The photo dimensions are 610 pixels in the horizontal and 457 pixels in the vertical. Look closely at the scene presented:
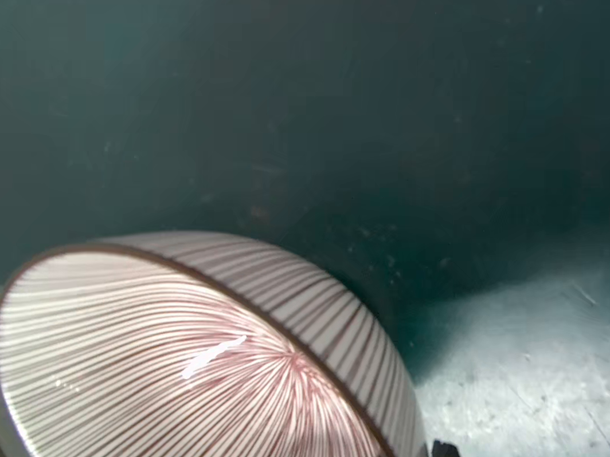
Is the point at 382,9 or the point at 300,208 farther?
the point at 300,208

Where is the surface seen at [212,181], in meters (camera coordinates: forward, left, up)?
(0.155, 0.032, 0.016)

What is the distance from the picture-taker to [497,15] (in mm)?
96

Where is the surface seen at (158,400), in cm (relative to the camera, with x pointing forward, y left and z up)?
(13.0, 4.3, -4.9)

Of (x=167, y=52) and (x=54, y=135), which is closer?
(x=167, y=52)

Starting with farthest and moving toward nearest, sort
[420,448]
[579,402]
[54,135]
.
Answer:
[54,135]
[579,402]
[420,448]

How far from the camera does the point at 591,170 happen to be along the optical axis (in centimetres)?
9.0

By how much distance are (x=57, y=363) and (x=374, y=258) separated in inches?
3.57

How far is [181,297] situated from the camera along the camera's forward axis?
0.379 ft

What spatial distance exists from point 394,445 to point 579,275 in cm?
7.4

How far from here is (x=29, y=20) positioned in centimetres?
18.0

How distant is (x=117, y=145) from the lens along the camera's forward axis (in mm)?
173

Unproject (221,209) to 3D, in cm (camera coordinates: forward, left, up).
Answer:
(15.6, 2.9, 0.6)

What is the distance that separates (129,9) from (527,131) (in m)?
0.139

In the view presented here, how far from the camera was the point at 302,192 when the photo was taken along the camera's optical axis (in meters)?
0.137

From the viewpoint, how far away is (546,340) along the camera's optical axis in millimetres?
105

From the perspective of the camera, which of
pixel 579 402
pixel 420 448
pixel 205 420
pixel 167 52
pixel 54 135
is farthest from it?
pixel 54 135

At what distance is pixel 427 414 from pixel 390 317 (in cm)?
3.7

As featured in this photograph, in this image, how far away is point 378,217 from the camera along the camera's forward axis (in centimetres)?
12.5

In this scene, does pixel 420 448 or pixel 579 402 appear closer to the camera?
pixel 420 448

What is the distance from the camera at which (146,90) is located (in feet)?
0.525

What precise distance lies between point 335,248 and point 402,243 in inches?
0.96

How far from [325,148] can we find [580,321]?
3.72 inches
